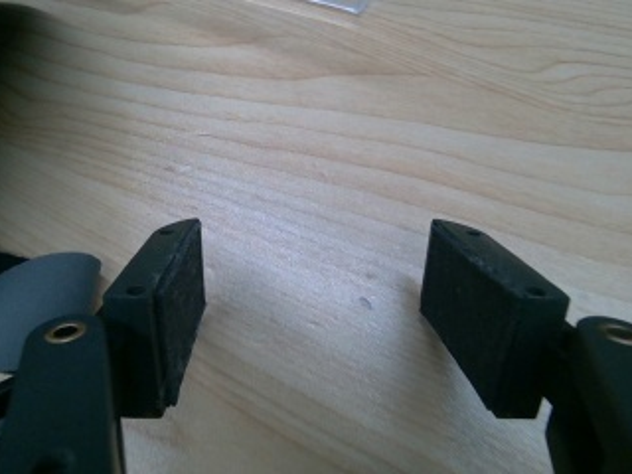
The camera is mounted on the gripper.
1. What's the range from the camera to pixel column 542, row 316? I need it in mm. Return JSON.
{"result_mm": 69}
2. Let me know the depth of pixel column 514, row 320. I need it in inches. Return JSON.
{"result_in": 2.8}
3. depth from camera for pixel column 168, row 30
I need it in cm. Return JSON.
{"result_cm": 16.7}
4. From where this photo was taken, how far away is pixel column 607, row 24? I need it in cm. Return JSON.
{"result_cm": 17.0}
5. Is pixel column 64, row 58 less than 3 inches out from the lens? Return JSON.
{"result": false}
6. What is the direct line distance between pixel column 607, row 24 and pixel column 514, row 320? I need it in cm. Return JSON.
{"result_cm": 15.7}
